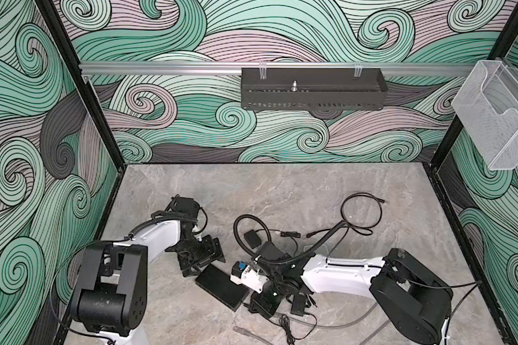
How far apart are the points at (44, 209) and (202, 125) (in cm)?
55.1
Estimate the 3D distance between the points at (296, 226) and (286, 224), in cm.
3.3
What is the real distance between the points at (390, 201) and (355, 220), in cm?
15.4
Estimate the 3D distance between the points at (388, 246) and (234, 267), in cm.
49.7
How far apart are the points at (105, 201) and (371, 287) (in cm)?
100.4
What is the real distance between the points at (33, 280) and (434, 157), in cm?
134.2
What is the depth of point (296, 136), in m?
1.213
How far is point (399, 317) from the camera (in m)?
0.507
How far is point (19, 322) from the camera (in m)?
0.766
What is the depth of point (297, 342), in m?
0.836
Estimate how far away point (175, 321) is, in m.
0.866
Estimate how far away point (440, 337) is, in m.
0.513
